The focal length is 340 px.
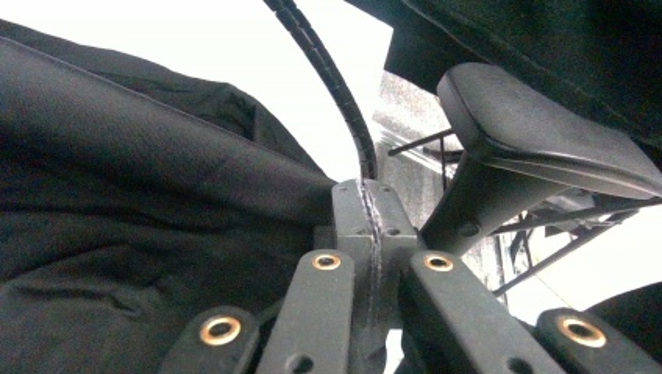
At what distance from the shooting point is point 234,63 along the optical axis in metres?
0.225

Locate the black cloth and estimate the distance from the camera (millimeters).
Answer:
(139,234), 149 millimeters

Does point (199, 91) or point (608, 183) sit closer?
point (199, 91)

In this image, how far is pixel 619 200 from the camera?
721mm

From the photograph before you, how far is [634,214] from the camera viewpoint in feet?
2.272

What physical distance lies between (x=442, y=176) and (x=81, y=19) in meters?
1.212

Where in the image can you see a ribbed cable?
(327, 77)

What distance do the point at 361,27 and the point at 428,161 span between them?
998 mm

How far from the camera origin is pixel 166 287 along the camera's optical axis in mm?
144

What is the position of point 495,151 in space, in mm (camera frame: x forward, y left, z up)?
(212, -103, 22)

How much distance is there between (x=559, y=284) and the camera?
110.4cm

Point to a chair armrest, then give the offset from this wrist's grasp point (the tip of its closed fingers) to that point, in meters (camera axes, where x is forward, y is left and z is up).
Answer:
[537,133], offset (0.112, -0.129, 0.044)

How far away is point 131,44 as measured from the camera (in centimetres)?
19.9

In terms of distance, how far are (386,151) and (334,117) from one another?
3.313 ft

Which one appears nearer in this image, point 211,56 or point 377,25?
point 211,56

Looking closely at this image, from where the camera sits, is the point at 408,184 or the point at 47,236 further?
the point at 408,184

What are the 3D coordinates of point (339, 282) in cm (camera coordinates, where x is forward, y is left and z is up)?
(6.7, -0.2, -1.9)

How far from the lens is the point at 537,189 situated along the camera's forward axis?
29.1 cm

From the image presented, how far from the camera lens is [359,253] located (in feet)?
0.284

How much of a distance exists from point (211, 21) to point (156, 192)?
0.480 feet
